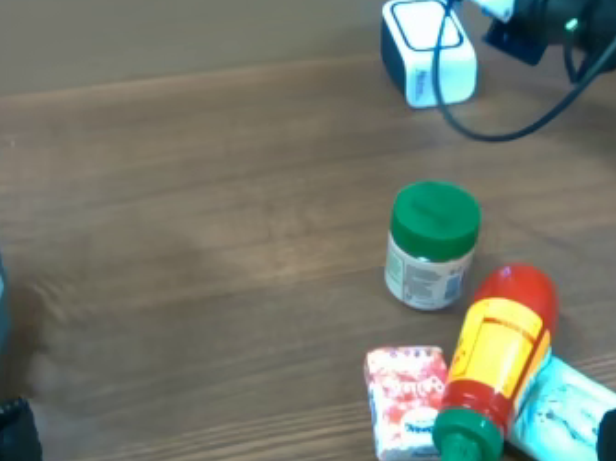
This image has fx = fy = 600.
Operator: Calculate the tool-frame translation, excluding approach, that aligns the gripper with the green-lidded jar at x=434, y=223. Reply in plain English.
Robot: To center the green-lidded jar at x=434, y=223 on the tool axis, the gripper moves 3.0 inches right and 4.9 inches down.
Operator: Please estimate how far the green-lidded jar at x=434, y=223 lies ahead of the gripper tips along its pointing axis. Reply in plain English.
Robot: Depth-wise, along the approach, the green-lidded jar at x=434, y=223 lies in front of the fingers by 12.7 inches.
